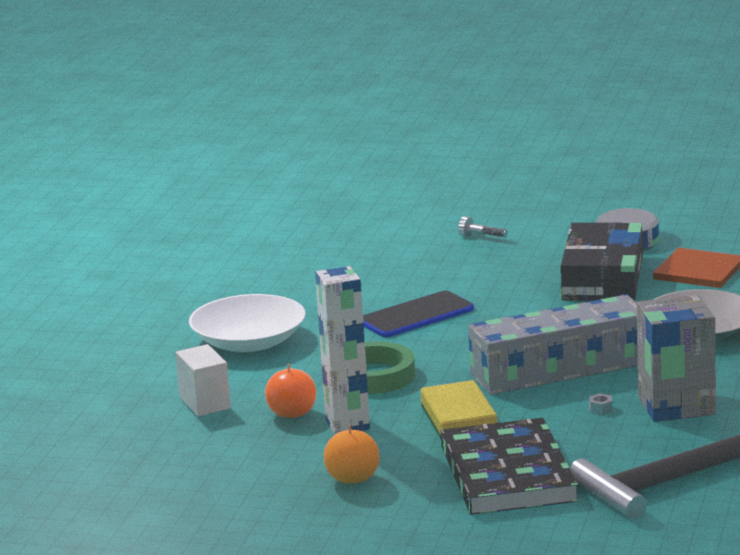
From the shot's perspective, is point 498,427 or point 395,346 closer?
point 498,427

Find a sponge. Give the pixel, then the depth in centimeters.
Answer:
(456,406), 295.6 centimeters

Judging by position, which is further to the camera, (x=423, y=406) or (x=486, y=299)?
(x=486, y=299)

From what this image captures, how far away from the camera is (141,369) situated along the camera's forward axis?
3.167 metres

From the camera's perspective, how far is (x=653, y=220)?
3444 millimetres

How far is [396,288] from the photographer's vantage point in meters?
3.366

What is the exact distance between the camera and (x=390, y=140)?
3.920 meters

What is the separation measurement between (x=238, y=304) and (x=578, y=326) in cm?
48.0

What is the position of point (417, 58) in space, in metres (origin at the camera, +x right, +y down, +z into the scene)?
(0.080, -0.369, 4.301)

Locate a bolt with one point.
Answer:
(471, 228)

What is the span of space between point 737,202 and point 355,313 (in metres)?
0.875

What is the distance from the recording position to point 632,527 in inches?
106.67

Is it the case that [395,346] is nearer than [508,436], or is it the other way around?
[508,436]

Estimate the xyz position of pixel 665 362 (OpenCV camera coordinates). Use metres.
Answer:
(0.338, 0.097, 2.918)

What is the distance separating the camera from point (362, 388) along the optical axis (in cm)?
294.7

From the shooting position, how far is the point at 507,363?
3.031 m

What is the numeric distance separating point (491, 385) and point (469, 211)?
24.47 inches

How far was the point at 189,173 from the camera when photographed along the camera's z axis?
383.1cm

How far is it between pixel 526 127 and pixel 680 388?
3.529ft
